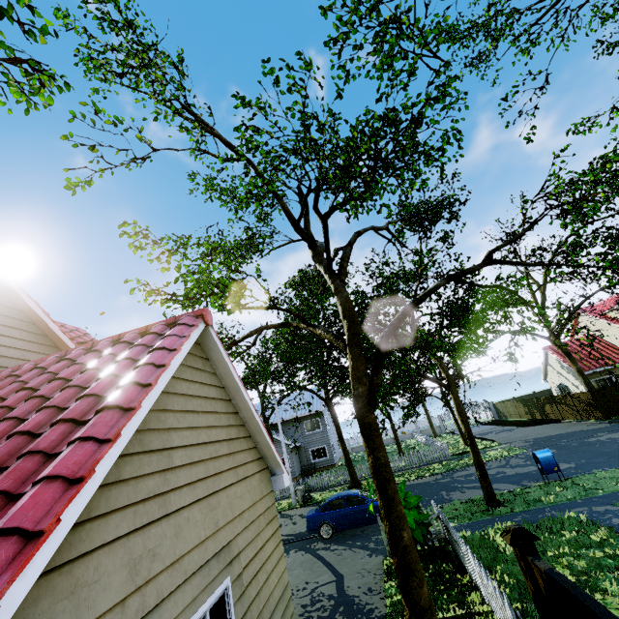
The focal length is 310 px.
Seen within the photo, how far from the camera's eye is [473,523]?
11.0m

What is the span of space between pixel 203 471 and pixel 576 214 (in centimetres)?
970

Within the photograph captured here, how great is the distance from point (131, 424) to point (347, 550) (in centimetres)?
1169

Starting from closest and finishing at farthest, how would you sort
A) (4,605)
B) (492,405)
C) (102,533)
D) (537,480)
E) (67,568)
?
(4,605) < (67,568) < (102,533) < (537,480) < (492,405)

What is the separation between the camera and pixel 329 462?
3438 centimetres

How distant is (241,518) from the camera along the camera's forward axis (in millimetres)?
5453

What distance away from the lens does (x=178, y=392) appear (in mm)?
4730

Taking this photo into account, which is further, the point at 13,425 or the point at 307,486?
the point at 307,486

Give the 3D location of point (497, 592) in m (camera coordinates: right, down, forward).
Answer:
(3.16, 4.75, 5.19)

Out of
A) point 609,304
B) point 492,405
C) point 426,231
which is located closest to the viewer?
point 426,231

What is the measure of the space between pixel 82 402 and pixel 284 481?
17.3ft

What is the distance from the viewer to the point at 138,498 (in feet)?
11.2

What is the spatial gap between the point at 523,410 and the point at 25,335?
142 feet

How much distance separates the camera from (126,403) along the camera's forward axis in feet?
11.1

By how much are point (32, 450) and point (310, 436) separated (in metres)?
35.3

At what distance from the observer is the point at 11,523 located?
2.17m

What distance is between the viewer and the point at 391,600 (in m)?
7.51

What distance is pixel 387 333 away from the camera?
7.07 metres

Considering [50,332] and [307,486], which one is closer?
[50,332]

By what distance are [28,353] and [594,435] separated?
28534 mm

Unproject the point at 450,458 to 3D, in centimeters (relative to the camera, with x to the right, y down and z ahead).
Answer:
(1082, 1149, 2380)

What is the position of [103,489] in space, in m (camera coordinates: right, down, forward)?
(-2.03, 1.77, 3.04)

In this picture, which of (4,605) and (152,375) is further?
(152,375)
